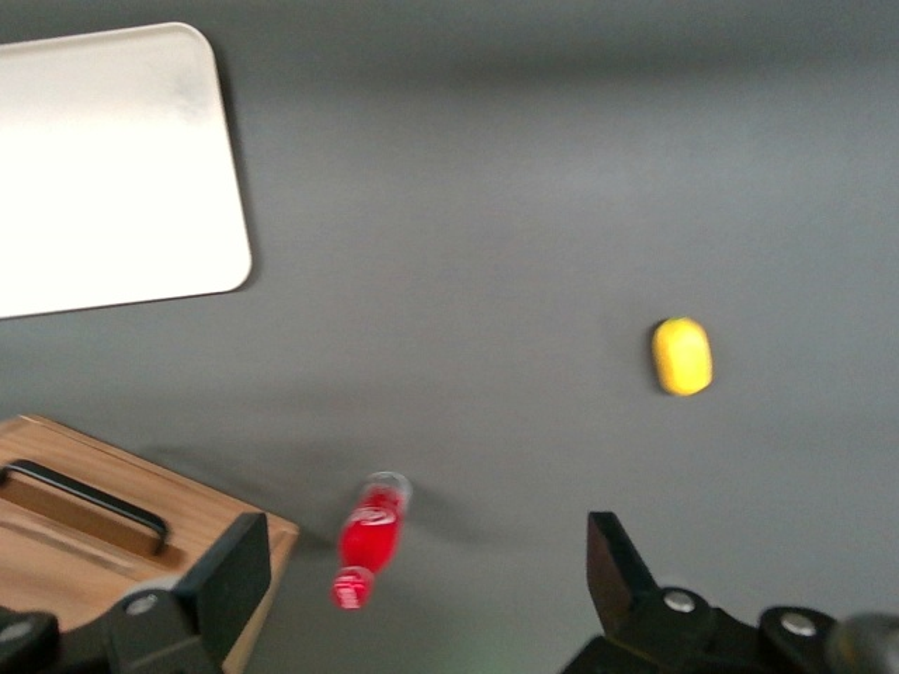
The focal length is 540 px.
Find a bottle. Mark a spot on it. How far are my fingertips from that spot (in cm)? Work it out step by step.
Where the fingertips would meet: at (422, 523), depth ≈ 15.5 cm
Bottle: at (370, 537), depth ≈ 50.5 cm
Forward = object depth - fingertip depth = 50.5 - 15.5 = 35.0 cm
Right of the fingertips ≈ -7.1 cm
Down from the fingertips ≈ 13.4 cm
Total distance = sqrt(forward^2 + right^2 + down^2) = sqrt(35.0^2 + (-7.1)^2 + 13.4^2) = 38.1 cm
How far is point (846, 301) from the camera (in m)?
0.569
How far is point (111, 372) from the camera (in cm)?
60.7
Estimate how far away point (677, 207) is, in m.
0.555
